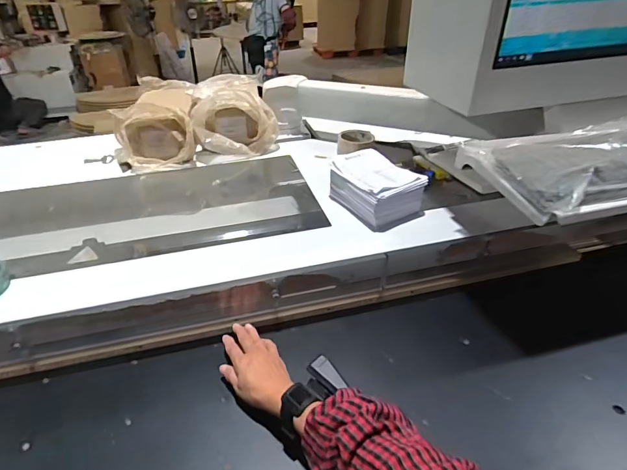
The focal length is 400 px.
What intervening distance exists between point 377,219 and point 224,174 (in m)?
0.462

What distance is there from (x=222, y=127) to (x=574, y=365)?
105.9cm

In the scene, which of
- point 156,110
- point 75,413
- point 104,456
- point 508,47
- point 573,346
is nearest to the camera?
point 104,456

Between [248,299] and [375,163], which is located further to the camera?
[375,163]

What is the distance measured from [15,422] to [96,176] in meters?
0.512

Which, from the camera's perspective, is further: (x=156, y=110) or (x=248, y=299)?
(x=156, y=110)

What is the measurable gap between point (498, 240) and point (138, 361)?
2.011ft

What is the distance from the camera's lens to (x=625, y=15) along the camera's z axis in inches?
24.18

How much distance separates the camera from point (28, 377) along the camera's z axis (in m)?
0.587

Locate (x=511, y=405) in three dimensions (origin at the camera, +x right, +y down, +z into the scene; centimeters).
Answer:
(28.0, 24.2, 58.3)

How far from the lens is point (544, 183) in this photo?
528 millimetres

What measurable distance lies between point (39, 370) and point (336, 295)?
0.480m

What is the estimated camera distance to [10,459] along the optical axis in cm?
48.6

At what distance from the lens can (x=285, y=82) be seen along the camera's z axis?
992 mm

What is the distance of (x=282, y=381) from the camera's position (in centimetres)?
52.6

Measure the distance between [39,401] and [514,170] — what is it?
0.746 metres

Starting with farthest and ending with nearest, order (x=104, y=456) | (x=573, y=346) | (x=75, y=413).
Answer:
(x=573, y=346), (x=75, y=413), (x=104, y=456)

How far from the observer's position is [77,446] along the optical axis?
1.640 feet

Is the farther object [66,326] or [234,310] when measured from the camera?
[234,310]

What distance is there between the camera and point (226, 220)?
972 millimetres

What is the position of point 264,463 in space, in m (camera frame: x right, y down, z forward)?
(-0.061, 0.279, 0.486)

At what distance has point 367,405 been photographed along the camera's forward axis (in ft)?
1.409

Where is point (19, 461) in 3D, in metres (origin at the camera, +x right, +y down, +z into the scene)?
(-0.371, 0.286, 0.485)
